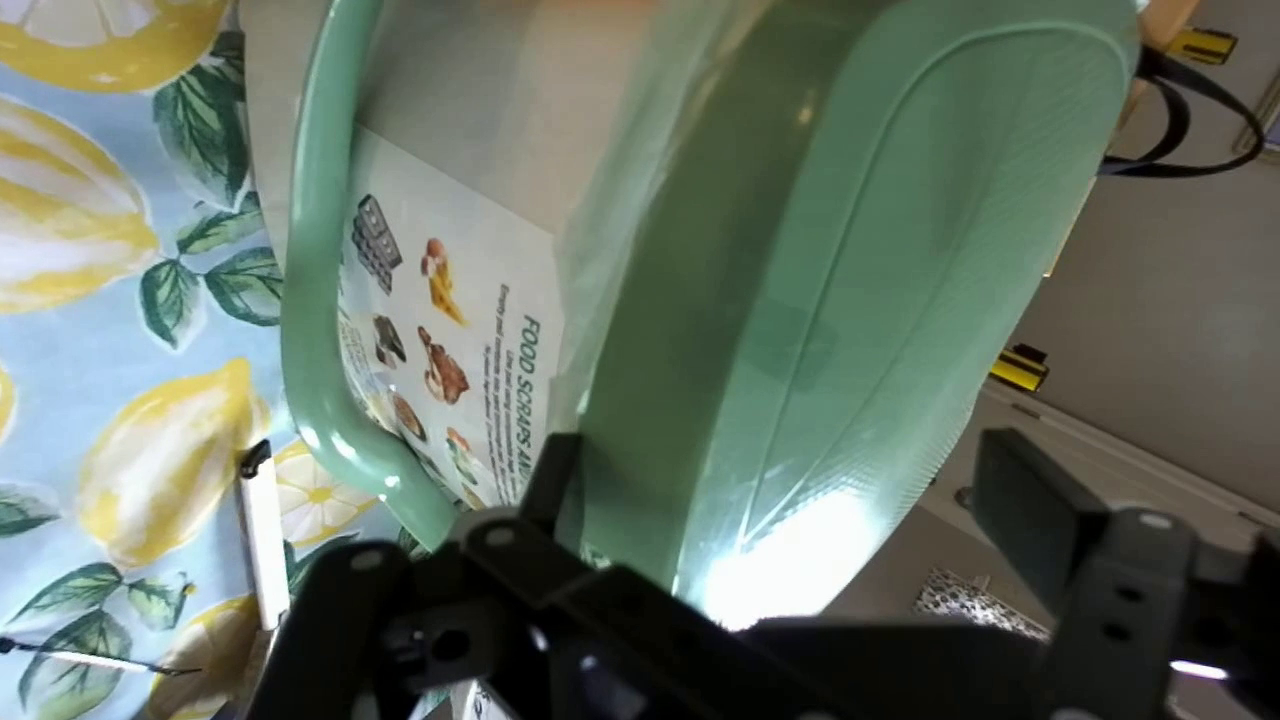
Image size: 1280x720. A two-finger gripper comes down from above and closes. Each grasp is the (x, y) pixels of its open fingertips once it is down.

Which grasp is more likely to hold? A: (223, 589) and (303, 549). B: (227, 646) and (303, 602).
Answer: A

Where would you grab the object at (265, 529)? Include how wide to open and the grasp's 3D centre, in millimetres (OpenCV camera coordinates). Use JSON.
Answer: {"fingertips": [[209, 553], [305, 522]], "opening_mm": 47, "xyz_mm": [-180, 80, 343]}

